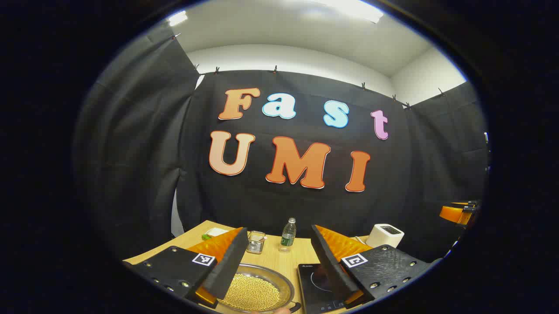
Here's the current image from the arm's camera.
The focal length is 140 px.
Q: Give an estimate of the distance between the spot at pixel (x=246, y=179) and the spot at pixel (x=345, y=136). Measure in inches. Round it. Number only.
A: 28
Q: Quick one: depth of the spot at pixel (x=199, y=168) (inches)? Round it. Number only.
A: 33
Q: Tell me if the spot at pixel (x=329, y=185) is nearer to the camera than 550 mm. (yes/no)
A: no
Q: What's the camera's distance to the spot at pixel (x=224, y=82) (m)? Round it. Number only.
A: 0.87
